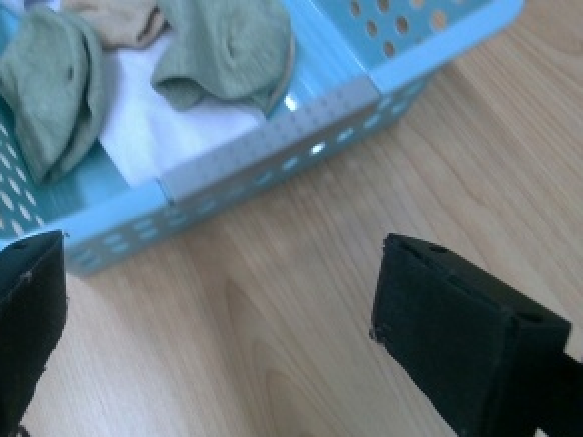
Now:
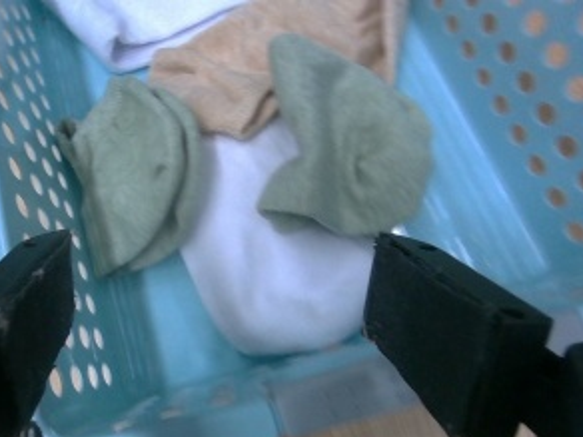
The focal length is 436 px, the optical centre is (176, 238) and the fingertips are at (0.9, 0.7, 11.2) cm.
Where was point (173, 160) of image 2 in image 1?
[79, 59]
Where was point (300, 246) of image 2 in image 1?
[197, 119]
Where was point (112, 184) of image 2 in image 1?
[36, 100]
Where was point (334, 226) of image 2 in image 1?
[215, 90]
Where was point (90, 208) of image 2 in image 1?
[22, 126]
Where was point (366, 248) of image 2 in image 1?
[251, 114]
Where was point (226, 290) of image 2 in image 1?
[140, 161]
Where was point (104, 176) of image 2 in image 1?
[29, 96]
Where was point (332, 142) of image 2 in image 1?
[207, 30]
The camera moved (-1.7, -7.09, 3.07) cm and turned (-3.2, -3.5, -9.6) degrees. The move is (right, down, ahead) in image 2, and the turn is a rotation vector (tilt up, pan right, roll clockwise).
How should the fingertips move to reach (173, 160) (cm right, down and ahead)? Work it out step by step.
In image 1: (79, 59)
Lens distortion: small
Corrected for the turn = (79, 59) rotated by (3.2, 3.5, 9.6) degrees = (138, 20)
Parallax in y = 20 − 160 = -140 px
Pixels from centre = 20 − 238 = -218 px
Depth = (focal length × move down − pixels from centre × move ahead) / parallax = (436 × (-7.09) − (-218) × 3.07) / (-140) = (-3091.24 − (-669.26)) / (-140) = -2421.98 / (-140) = 17.3 cm
Right of the camera = (x − centre x) × depth / focal length = (173 − 176) × 17.3 / 436 = -0.1 cm
Down from the camera = (y − centre y) × depth / focal length = (160 − 238) × 17.3 / 436 = -3.1 cm
From the fingertips = (right, down, depth) − fingertips = (-0.1, -3.1, 17.3) − (0.9, 0.7, 11.2) = (-1.0, -3.8, 6.1) cm
Is that point where the fingertips would close? no
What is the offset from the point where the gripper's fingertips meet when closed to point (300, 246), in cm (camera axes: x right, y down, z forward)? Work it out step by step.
In image 1: (197, 119)
Lens distortion: small
Corrected for the turn = (197, 119) rotated by (3.2, 3.5, 9.6) degrees = (246, 99)
Parallax in y = 99 − 246 = -147 px
Pixels from centre = 99 − 238 = -139 px
Depth = (focal length × move down − pixels from centre × move ahead) / parallax = (436 × (-7.09) − (-139) × 3.07) / (-147) = (-3091.24 − (-426.73)) / (-147) = -2664.51 / (-147) = 18.1 cm
Right of the camera = (x − centre x) × depth / focal length = (300 − 176) × 18.1 / 436 = 5.1 cm
Down from the camera = (y − centre y) × depth / focal length = (246 − 238) × 18.1 / 436 = 0.3 cm
From the fingertips = (right, down, depth) − fingertips = (5.1, 0.3, 18.1) − (0.9, 0.7, 11.2) = (4.2, -0.4, 6.9) cm
Is that point where the fingertips would close? no
